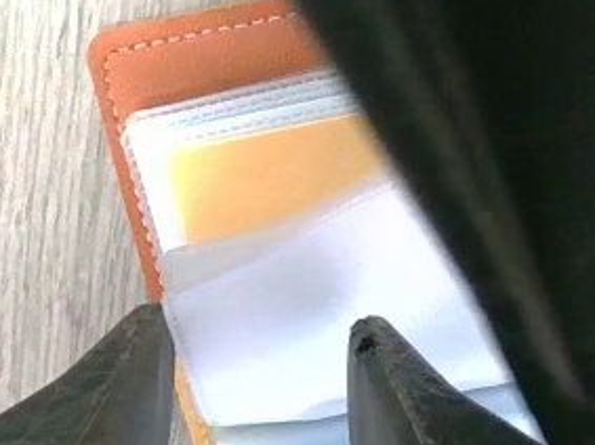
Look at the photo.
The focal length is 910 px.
Prompt: Tell me which of pixel 392,433 and pixel 167,179 sits nearer to the lens. Tell me briefly.
Response: The nearer one is pixel 392,433.

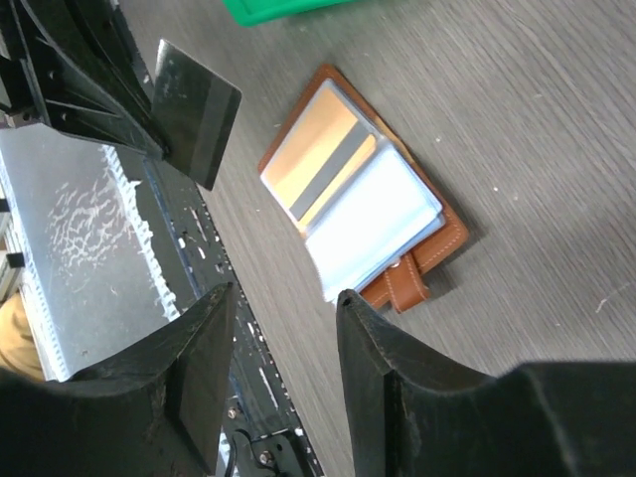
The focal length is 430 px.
Prompt: Tell me which of pixel 428,164 and pixel 291,128 sits nearer to the lens. Tell me briefly.
Response: The nearer one is pixel 428,164.

